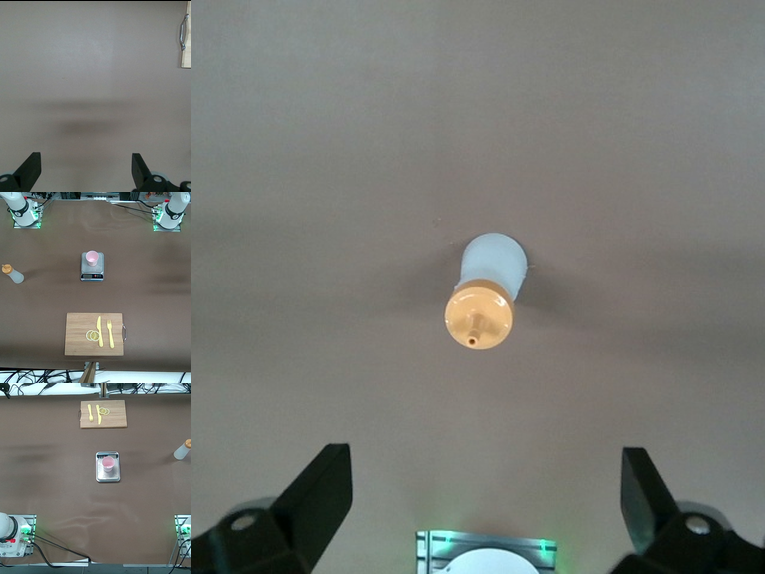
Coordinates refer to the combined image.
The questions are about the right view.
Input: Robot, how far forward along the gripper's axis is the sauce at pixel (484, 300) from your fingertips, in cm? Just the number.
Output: 19.6
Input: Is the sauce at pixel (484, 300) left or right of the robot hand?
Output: left
